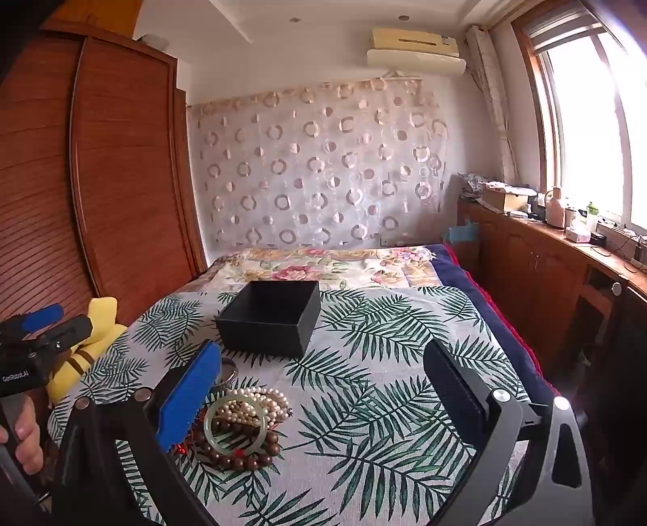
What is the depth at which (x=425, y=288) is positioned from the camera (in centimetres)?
46.6

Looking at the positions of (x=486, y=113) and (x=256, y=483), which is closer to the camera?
(x=256, y=483)

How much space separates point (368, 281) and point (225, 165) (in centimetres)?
177.4

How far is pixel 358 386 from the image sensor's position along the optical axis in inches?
10.77

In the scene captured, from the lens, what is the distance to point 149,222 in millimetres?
1022

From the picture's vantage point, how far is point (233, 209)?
7.299 ft

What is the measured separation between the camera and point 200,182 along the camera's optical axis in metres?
2.129

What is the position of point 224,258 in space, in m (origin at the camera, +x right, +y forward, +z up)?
(-0.633, 1.529, 0.093)

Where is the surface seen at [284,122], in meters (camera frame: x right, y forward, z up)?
(-0.332, 1.884, 1.317)

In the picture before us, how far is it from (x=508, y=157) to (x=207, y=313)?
226.1 centimetres

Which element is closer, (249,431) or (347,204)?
(249,431)

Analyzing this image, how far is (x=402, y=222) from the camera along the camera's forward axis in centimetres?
212.4

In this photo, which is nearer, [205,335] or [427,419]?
[427,419]

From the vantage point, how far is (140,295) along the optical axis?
37.65 inches

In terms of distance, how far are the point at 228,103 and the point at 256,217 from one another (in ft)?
3.874

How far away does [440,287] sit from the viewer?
46.2 centimetres

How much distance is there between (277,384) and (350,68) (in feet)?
7.814
